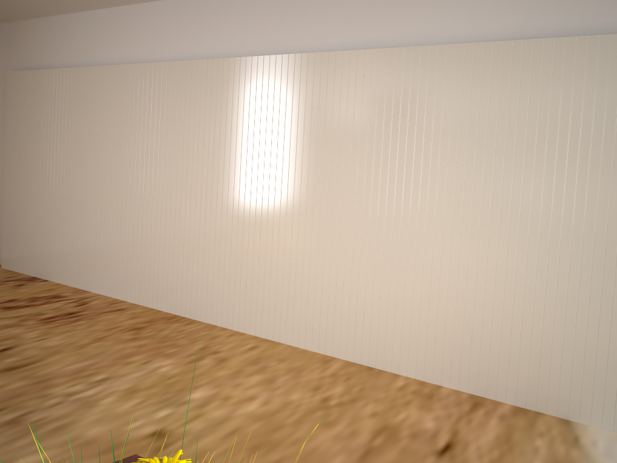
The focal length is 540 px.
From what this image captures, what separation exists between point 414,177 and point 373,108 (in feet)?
1.62

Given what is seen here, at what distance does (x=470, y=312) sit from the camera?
3038 millimetres

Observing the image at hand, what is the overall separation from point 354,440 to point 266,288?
56.8 inches

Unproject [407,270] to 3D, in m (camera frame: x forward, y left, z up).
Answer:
(3.21, -0.59, -0.23)

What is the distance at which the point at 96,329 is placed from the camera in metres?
3.76

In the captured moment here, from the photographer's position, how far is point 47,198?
16.2 feet

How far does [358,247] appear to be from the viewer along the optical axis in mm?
3357

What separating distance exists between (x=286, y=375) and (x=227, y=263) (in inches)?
41.3

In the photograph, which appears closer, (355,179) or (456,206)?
(456,206)

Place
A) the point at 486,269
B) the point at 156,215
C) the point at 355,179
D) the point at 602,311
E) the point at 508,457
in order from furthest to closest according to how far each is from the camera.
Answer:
the point at 156,215 → the point at 355,179 → the point at 486,269 → the point at 602,311 → the point at 508,457

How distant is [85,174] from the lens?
4650 millimetres

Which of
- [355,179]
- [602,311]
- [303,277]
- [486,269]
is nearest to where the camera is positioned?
[602,311]

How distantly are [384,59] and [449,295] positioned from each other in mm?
1439

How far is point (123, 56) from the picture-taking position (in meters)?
4.40

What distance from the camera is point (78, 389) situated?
284cm

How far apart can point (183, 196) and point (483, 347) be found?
2371 mm

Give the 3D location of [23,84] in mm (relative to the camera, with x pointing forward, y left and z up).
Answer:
(5022, 2717, 1399)

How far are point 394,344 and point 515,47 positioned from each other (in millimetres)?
1830

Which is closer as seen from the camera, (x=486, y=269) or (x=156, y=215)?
(x=486, y=269)

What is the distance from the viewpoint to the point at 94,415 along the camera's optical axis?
259cm

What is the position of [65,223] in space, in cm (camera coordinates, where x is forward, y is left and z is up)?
(484, 219, 8)

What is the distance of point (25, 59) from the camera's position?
5.10 meters

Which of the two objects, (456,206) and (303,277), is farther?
(303,277)
